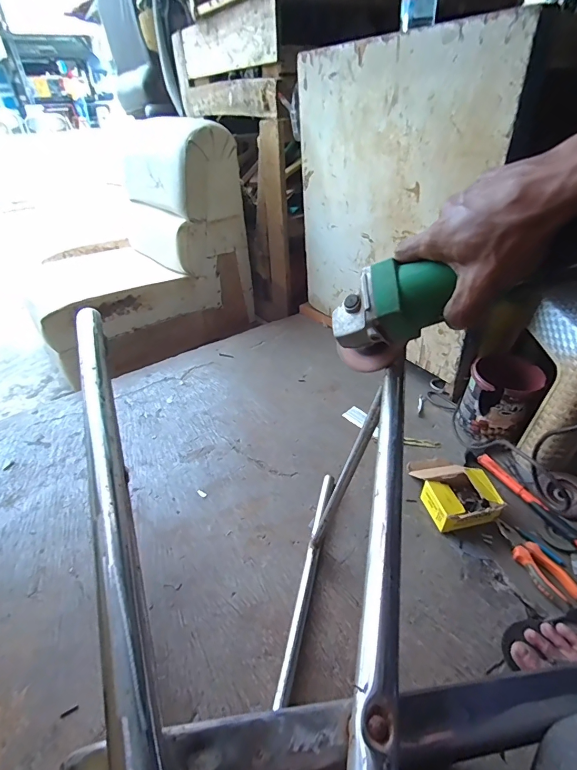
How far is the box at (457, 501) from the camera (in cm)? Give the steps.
Endpoints: (420, 499), (504, 499)
Actual span ≈ 16.3 cm
Span in pixels = 504 − 420 = 84 px
Focal length ≈ 390 px
Depth = focal length × actual span ÷ span in pixels = 390 × 16.3 ÷ 84 = 75.7 cm
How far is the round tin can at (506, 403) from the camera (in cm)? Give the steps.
Endpoints: (518, 356), (474, 441)
Actual span ≈ 21.7 cm
Span in pixels = √((518 − 474)² + (441 − 356)²) = 96 px
Depth = focal length × actual span ÷ span in pixels = 390 × 21.7 ÷ 96 = 88.2 cm
